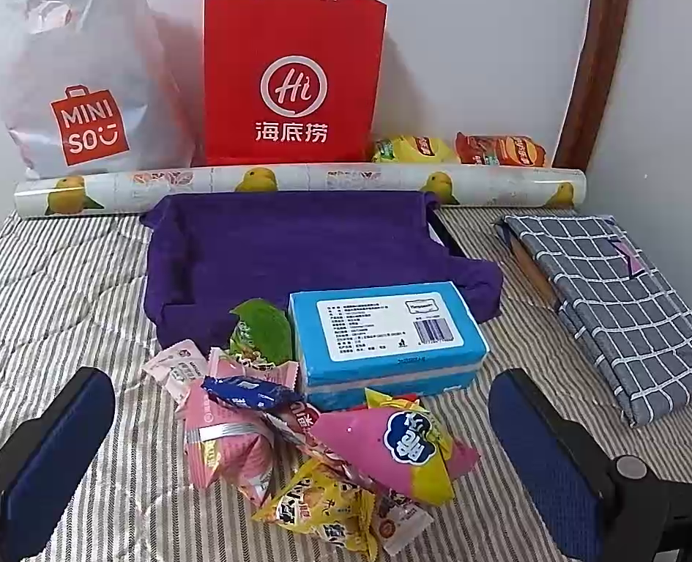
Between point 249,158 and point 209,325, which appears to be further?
point 249,158

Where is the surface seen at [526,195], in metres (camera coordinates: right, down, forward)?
(0.285, -0.128, 0.655)

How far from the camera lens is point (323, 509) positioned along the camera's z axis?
0.845 feet

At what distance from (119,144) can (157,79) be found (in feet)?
0.306

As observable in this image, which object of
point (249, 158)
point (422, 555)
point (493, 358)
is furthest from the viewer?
point (249, 158)

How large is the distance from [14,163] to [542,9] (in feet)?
3.111

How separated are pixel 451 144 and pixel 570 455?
761 mm

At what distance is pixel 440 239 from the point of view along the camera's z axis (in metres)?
0.546

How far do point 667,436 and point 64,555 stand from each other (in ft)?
1.795

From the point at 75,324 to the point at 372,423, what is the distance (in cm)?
30.6

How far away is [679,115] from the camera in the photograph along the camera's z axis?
55.8 cm

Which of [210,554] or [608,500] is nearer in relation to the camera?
[608,500]

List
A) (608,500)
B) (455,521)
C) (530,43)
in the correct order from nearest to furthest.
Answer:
(608,500), (455,521), (530,43)

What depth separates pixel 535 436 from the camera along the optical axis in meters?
0.088

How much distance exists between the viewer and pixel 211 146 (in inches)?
21.94

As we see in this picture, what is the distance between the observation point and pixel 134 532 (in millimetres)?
252

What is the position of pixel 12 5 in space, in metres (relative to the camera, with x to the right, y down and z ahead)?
(-0.365, -0.301, 0.325)

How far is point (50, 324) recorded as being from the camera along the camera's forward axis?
375mm

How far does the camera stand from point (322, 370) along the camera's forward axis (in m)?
0.328

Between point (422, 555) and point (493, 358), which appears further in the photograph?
point (493, 358)

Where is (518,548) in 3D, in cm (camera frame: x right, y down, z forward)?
(13.4, 20.4, 28.1)

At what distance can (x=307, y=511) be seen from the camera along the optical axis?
0.262m

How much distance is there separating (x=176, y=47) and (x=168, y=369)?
0.466m
